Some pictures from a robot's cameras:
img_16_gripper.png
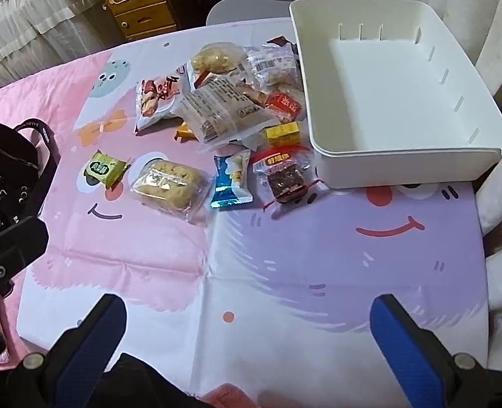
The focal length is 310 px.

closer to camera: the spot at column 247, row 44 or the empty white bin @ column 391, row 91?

empty white bin @ column 391, row 91

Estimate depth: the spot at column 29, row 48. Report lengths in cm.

128.4

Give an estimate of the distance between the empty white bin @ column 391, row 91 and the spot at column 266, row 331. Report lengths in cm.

37.9

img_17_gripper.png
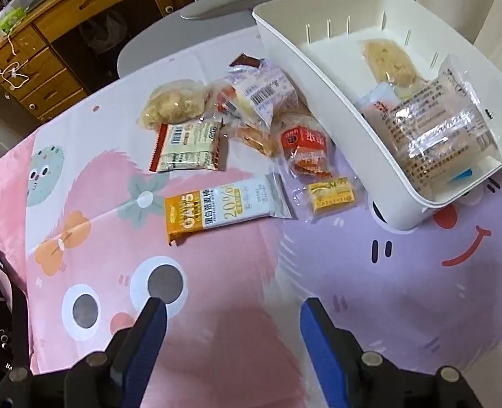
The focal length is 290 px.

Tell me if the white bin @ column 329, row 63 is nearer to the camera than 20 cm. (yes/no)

No.

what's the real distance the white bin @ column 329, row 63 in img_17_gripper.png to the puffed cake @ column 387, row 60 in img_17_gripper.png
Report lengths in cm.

8.4

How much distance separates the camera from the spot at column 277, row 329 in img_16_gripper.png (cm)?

30.4

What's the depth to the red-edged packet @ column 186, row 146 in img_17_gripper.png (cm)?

31.8

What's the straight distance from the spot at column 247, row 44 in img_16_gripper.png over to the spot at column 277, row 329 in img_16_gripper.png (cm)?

48.0

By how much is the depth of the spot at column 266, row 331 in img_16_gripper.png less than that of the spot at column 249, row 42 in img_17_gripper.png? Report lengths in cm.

10.1

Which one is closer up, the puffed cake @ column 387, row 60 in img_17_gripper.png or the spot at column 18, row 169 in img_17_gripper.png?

puffed cake @ column 387, row 60 in img_17_gripper.png

